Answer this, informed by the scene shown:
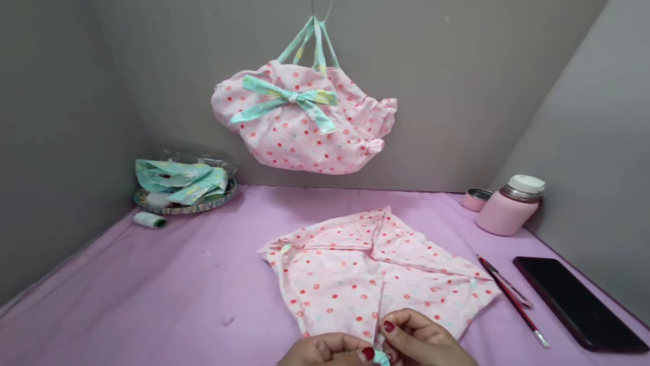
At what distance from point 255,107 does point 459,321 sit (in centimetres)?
45.7

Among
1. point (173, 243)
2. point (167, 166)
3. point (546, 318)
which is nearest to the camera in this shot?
point (546, 318)

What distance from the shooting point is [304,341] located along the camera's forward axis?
22.3 centimetres

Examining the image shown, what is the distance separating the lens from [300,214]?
509 mm

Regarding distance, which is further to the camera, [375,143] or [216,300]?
[375,143]

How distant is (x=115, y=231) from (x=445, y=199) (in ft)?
2.221

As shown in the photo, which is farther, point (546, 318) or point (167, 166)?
point (167, 166)

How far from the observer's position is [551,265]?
38.1cm

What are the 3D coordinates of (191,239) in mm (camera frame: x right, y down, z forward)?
(-219, 126, 424)

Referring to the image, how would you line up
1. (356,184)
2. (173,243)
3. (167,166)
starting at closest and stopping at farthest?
(173,243) < (167,166) < (356,184)

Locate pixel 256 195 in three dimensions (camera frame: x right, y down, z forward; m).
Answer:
(-0.153, 0.038, 0.578)

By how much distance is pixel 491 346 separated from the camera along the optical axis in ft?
0.847

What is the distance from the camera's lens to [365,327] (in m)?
0.264

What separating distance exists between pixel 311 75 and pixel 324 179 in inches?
12.76

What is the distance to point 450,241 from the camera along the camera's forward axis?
0.442 meters

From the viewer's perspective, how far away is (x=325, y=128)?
33.3 cm

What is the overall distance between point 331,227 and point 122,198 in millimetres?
396

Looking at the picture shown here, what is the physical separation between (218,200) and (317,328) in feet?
1.100

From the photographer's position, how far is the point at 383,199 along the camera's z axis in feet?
1.927

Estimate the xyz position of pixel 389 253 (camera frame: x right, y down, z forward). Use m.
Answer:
(0.106, 0.152, 0.392)

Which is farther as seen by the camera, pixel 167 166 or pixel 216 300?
pixel 167 166

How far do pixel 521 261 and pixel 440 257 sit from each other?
0.150 meters

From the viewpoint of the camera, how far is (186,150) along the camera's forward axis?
22.14 inches
